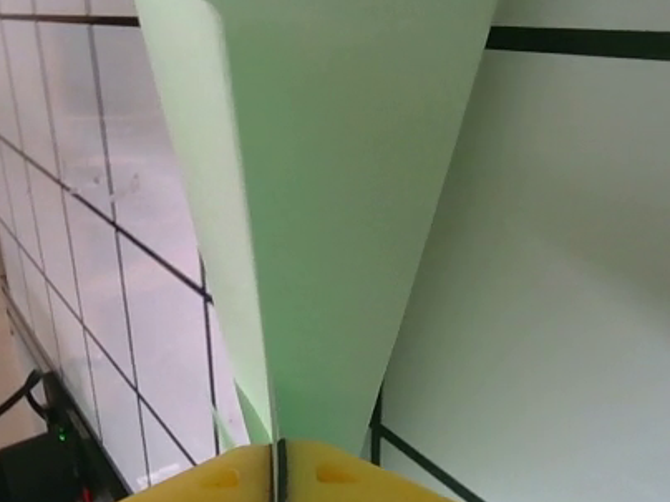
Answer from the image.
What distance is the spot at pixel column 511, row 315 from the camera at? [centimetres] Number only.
13.1
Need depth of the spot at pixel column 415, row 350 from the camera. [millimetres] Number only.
157
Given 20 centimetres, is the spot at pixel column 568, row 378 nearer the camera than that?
yes
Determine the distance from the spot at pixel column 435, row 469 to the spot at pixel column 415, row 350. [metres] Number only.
0.030
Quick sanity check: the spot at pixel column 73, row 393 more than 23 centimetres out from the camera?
yes
